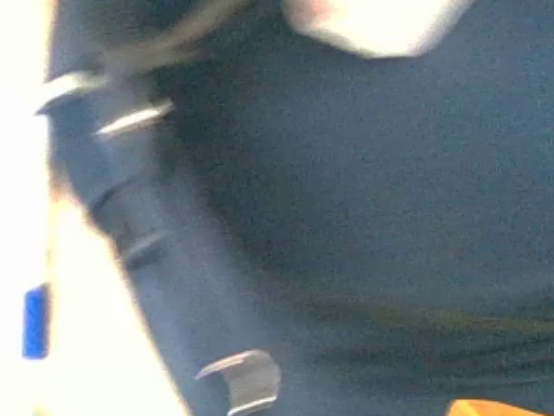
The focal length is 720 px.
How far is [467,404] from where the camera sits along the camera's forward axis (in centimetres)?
9.4

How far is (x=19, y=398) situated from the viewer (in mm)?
319

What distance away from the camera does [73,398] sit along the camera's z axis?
12.16 inches

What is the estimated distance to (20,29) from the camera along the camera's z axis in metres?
0.433

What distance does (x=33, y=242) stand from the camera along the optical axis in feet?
1.161
